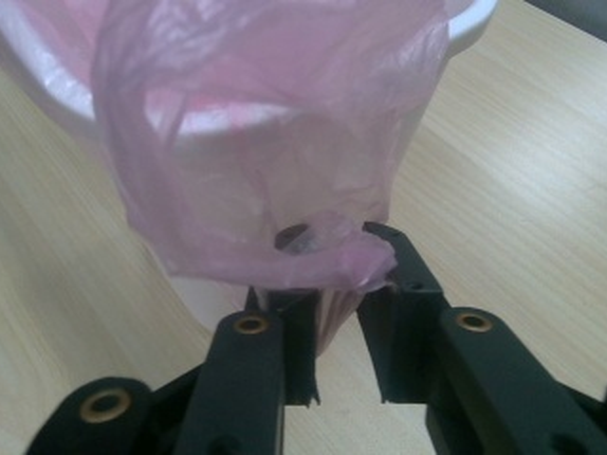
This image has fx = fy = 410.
Q1. Say the depth of the spot at pixel (x=319, y=423). (Unit: metres) Leave out the unit.
A1. 0.196

Q2. What distance separates the spot at pixel (x=93, y=203) from the camera? (Unit: metres) Leave out the unit.
A2. 0.253

Q3. Could you estimate how far the spot at pixel (x=604, y=35) is from the camera? (Unit: metres) Leave out the unit.
A3. 1.625

Q4. How much extra depth does the spot at pixel (x=592, y=55) have over the spot at pixel (x=97, y=332)? (Unit: metres) Leave out the unit.
A4. 0.172

Q5. Measure the spot at pixel (x=93, y=203) to the spot at pixel (x=266, y=366), straight line. (Unit: metres) Leave out the unit.
A5. 0.229

Q6. Which is nearer in depth, the spot at pixel (x=266, y=366) or the spot at pixel (x=67, y=254)?
A6. spot at pixel (x=266, y=366)

